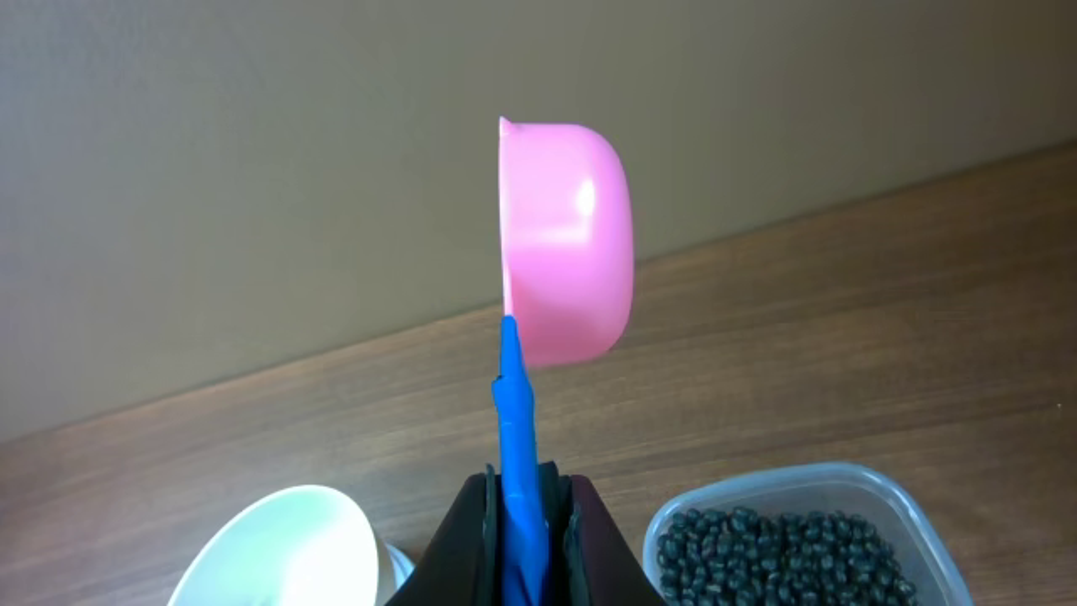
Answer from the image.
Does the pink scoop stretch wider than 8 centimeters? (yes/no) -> No
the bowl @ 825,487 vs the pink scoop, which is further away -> The bowl
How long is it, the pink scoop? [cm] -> Approximately 6.1 centimeters
